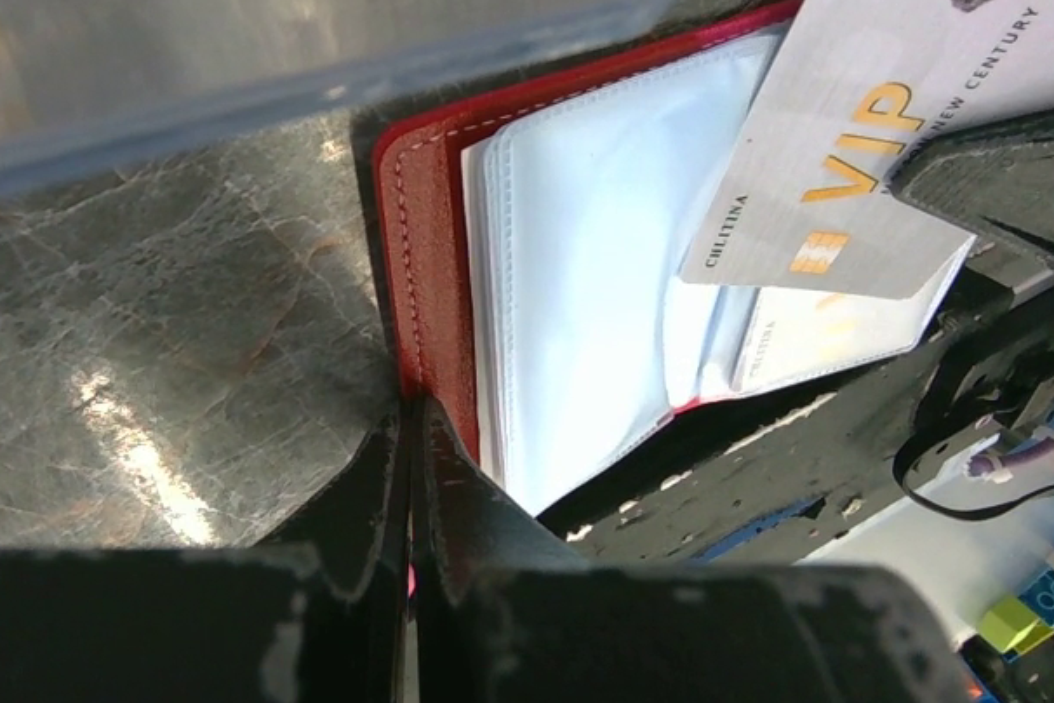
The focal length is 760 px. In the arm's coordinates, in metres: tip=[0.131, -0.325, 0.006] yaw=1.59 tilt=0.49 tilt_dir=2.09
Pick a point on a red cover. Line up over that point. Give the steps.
Red cover: pixel (416, 153)
Going straight down, the gripper lands at: (406, 410)
Offset right in the picture ≈ 0.000 m
Offset up in the picture ≈ 0.057 m
Picture right, in the arm's axes = (cos(yaw), sin(yaw)) = (cos(1.59), sin(1.59)) = (-0.019, 1.000)
Picture up, in the arm's axes = (-sin(yaw), cos(yaw)) = (-1.000, -0.019)
Move = offset right × picture right + offset up × picture up = 0.000 × (-0.019, 1.000) + 0.057 × (-1.000, -0.019) = (-0.057, -0.001) m
Goal = tip + move = (0.131, -0.325) + (-0.057, -0.001) = (0.074, -0.326) m
Distance to move = √((-0.057)² + (-0.001)²) = 0.057 m
Lined up to begin with (within 0.02 m)? 0.057 ≥ 0.02, so no
